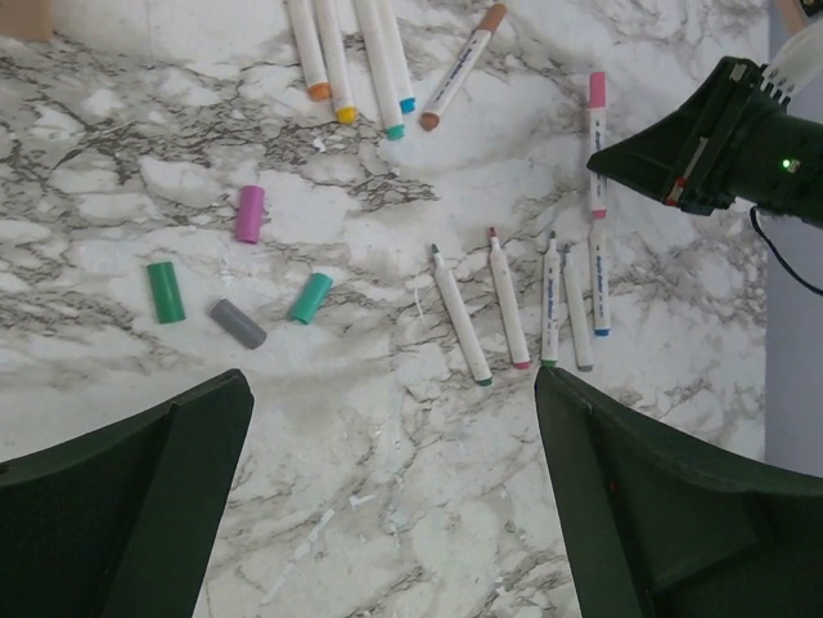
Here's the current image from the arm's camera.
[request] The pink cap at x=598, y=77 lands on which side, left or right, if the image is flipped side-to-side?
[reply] left
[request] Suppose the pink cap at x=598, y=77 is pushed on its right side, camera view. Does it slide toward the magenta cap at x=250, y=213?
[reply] yes
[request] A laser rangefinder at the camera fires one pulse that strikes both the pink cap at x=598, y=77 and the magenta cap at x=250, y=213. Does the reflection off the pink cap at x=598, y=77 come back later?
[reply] yes
